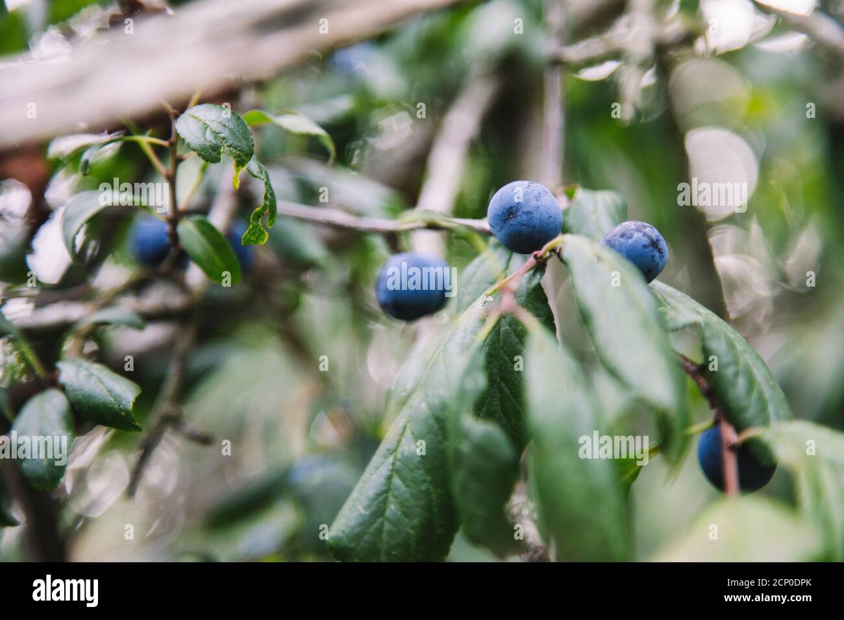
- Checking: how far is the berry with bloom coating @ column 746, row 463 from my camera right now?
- Approximately 12.5 centimeters.
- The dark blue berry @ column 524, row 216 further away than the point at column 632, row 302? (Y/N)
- Y.
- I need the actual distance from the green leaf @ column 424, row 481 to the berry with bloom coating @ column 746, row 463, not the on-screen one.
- Approximately 5.0 centimeters.
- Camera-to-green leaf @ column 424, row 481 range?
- Approximately 12.1 centimeters.
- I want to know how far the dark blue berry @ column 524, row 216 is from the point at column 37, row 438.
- Approximately 9.1 centimeters.
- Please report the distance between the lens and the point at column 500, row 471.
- Approximately 10.2 centimeters.
